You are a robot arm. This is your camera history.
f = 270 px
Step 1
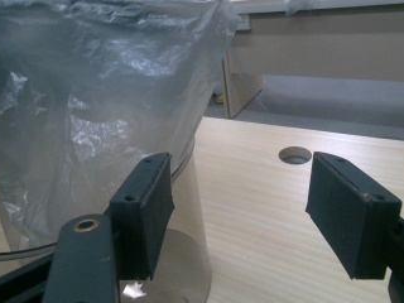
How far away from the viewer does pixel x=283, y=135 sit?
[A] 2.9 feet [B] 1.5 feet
[B]
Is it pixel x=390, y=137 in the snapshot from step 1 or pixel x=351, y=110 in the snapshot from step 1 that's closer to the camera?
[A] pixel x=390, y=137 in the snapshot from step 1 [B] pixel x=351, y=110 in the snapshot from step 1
[A]
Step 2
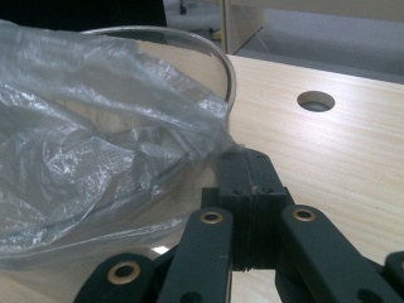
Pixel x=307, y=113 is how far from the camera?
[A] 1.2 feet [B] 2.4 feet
[A]
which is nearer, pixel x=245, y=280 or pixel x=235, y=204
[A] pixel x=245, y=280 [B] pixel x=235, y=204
[B]
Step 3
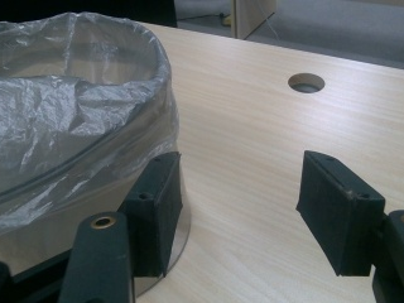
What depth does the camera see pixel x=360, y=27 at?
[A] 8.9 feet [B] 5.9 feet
[B]
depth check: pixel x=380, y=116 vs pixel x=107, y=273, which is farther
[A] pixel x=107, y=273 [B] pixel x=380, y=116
[B]
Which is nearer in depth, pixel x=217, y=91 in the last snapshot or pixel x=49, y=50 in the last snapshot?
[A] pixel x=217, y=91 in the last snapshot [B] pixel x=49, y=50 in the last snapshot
[B]
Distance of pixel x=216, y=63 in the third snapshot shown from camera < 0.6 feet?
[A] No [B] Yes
[A]
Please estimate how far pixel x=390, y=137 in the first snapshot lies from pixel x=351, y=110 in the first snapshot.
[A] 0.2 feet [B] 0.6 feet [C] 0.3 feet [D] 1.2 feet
[D]
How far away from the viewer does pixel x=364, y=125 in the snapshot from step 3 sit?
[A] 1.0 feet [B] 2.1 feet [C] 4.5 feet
[A]
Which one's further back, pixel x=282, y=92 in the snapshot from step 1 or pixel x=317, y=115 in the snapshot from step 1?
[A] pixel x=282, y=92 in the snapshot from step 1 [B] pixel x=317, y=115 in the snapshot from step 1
[A]
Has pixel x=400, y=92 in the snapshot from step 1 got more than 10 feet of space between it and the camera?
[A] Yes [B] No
[B]
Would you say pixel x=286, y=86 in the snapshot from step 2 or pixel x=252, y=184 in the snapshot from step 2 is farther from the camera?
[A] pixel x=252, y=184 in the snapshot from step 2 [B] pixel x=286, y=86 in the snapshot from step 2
[B]
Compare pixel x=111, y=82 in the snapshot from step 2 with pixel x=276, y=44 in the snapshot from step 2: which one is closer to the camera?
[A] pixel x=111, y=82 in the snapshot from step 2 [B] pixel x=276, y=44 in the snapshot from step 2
[A]
